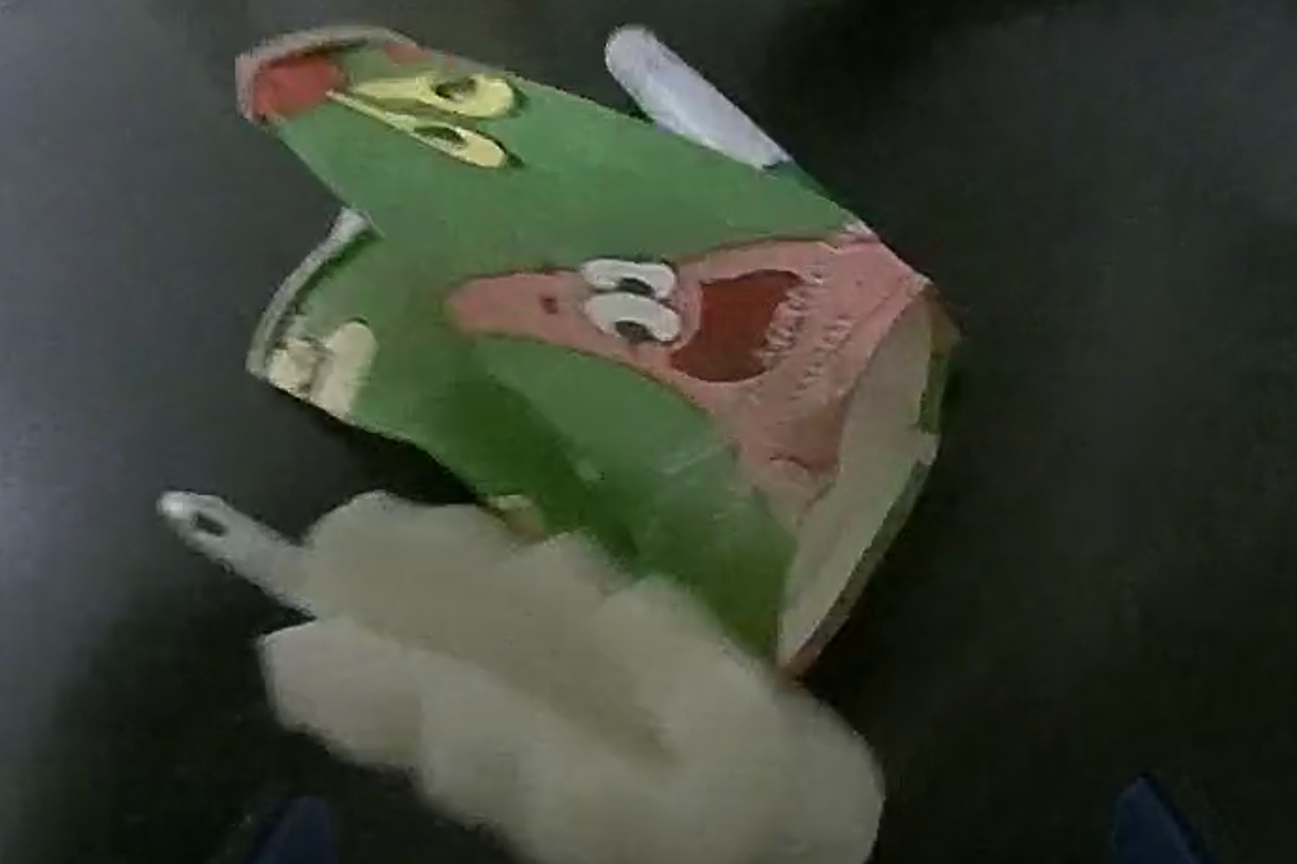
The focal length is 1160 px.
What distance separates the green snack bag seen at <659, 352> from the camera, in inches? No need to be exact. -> About 6in from the camera.
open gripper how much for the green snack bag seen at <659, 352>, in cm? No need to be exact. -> I'd estimate 6cm.
